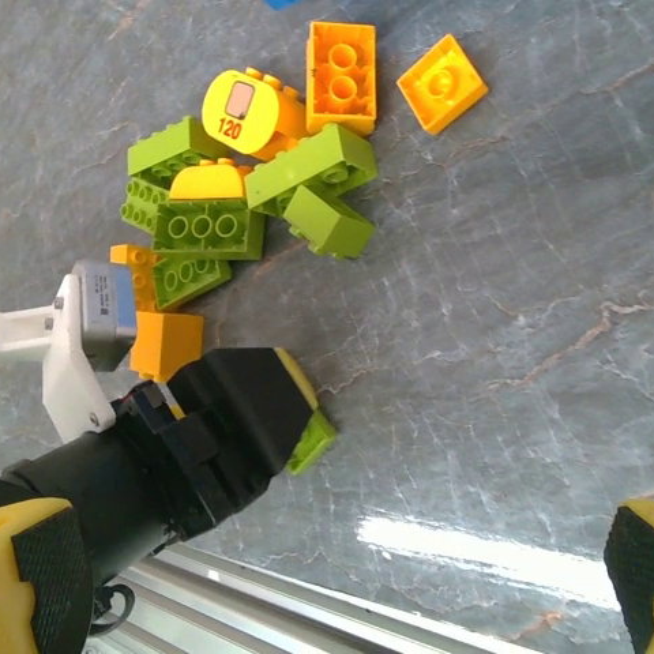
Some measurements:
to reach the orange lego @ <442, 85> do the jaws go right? Yep
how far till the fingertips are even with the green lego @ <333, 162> 19.1 cm
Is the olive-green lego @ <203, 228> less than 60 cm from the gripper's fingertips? Yep
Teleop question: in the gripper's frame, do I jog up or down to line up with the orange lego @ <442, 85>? Up
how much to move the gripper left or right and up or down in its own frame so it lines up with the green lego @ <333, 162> 0.4 cm left / 3.0 cm up
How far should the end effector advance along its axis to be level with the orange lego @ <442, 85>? 19.8 cm
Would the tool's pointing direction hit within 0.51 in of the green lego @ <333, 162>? Nope
